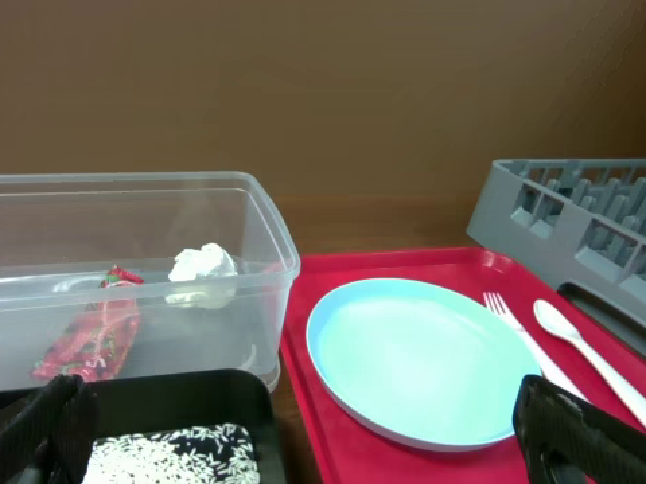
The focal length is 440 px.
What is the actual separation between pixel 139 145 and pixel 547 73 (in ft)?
2.021

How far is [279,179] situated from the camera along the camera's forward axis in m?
0.625

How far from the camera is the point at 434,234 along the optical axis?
0.585m

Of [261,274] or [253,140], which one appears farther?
[253,140]

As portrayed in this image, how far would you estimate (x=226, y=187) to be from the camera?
409 mm

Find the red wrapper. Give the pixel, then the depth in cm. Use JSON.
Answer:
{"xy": [90, 342], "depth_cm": 24.6}

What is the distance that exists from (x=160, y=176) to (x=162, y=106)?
183 millimetres

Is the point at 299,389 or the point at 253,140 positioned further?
the point at 253,140

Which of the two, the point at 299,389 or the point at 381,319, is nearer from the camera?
the point at 299,389

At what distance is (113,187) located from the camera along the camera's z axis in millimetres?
378

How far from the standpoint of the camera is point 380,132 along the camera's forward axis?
2.111 ft

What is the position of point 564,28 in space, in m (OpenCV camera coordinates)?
(0.361, -0.320, 0.663)

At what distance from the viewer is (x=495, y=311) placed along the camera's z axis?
42.7 centimetres

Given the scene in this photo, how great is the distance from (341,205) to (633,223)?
40.2 centimetres

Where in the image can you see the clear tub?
(8, 230)

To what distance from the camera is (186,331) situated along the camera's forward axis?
0.264 meters

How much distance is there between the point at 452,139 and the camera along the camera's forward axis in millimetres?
690

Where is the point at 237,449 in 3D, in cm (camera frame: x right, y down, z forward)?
(-5.4, 13.0, 27.0)

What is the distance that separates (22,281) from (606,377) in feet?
1.665
